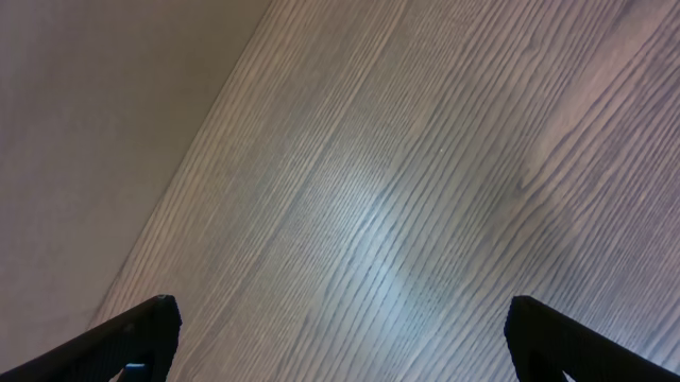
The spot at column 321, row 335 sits 39 centimeters from the camera.
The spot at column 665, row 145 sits 32 centimeters from the camera.
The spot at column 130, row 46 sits 32 centimeters from the camera.
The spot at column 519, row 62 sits 36 centimeters from the camera.
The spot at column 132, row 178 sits 41 centimeters from the camera.
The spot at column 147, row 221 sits 46 centimeters from the camera.
